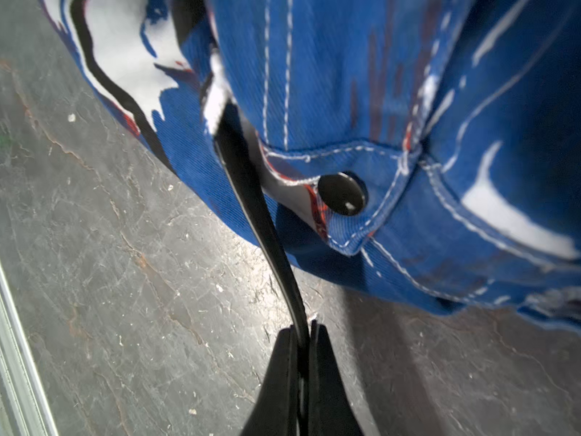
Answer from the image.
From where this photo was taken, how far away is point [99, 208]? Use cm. 19 cm
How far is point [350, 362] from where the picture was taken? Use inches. 5 in
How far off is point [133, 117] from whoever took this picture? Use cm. 11 cm
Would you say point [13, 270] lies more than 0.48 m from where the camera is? No
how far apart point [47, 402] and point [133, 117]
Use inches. 11 in
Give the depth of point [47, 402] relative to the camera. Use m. 0.23 m
